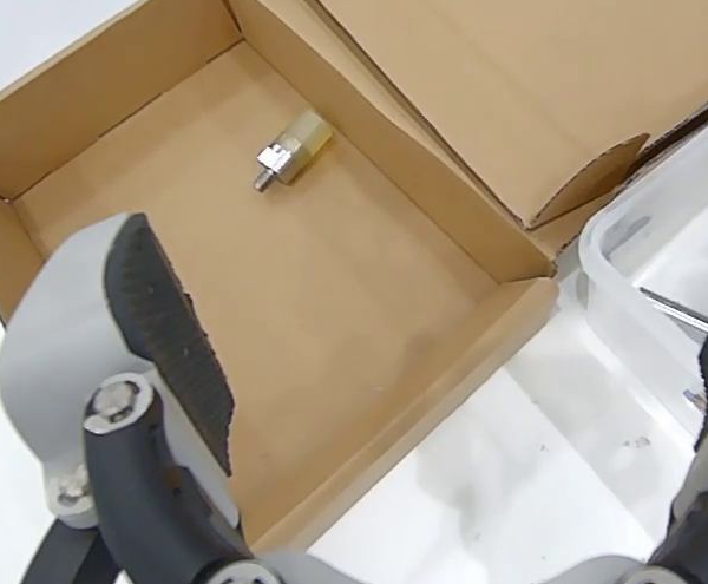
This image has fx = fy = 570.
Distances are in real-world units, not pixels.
- how far away is the spot at pixel <236, 59> from the spot at pixel <254, 174>
- ~107mm
- I'd like to know which is nearer the camera: the spot at pixel <236, 59> or the spot at pixel <589, 181>.
- The spot at pixel <589, 181>
- Is the spot at pixel <198, 536> further away from the camera than the spot at pixel <401, 245>? True or false?
- False
